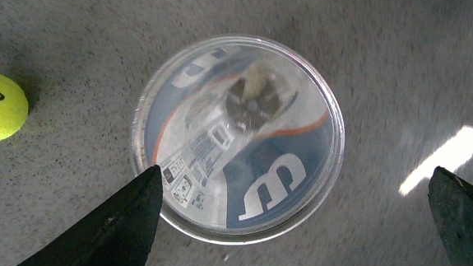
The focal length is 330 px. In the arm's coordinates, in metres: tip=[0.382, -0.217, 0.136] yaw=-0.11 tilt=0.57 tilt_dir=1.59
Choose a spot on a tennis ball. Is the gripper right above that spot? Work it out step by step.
Tennis ball: pixel (12, 100)
Where the gripper would land: (286, 142)
Error right in the picture ≈ -0.248 m
Error up in the picture ≈ 0.035 m
Picture right, in the arm's axes = (cos(yaw), sin(yaw)) = (cos(-0.11), sin(-0.11)) = (0.994, -0.110)
Picture up, in the arm's axes = (-sin(yaw), cos(yaw)) = (0.110, 0.994)
Move = error right · picture right + error up · picture up = -0.248 · (0.994, -0.110) + 0.035 · (0.110, 0.994) = (-0.243, 0.062) m
Target = tip + move = (0.382, -0.217) + (-0.243, 0.062) = (0.139, -0.155) m
Distance to move = √((-0.243)² + 0.062²) = 0.251 m
Lined up (within 0.02 m)? 0.251 ≥ 0.02, so no
